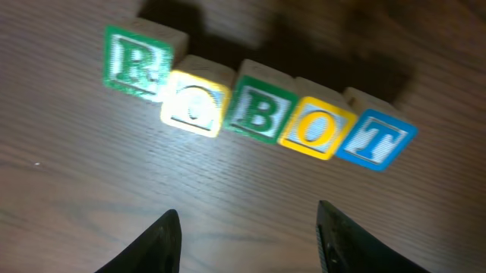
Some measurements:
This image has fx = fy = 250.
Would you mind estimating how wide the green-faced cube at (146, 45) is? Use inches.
It's about 1.2 inches across.

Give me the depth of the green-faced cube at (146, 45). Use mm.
Looks like 106 millimetres.

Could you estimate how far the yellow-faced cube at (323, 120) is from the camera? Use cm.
Around 11.9 centimetres.

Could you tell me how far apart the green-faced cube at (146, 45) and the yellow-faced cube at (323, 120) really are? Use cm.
8.8 centimetres

